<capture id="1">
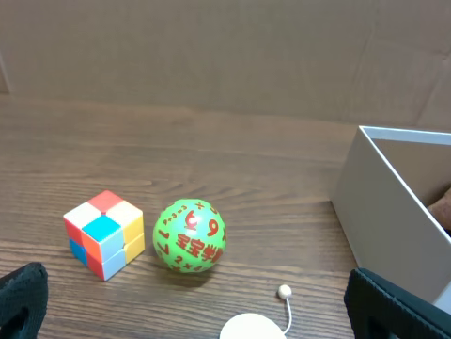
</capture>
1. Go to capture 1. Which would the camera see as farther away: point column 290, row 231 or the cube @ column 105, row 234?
point column 290, row 231
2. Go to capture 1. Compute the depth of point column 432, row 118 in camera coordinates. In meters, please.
0.616 m
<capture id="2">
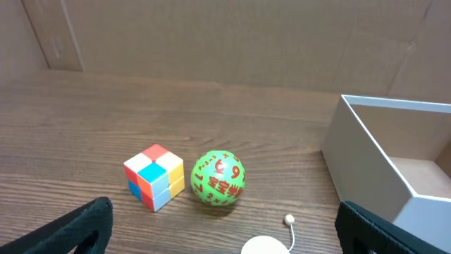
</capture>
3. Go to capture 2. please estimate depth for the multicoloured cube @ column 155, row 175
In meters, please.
0.251 m
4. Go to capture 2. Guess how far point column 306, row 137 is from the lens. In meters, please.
0.414 m
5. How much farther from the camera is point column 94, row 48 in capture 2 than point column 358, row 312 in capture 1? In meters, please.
0.481 m
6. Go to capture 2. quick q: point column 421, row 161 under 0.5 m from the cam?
yes
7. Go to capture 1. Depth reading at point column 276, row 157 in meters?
0.471 m
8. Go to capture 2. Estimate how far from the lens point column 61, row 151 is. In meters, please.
0.349 m
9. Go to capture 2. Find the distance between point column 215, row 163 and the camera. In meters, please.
0.251 m
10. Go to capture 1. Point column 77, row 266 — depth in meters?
0.269 m
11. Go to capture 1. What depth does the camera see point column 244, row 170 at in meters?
0.434 m
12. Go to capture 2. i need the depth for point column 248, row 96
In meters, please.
0.546 m
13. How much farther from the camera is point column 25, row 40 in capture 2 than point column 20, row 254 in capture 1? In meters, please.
0.282 m
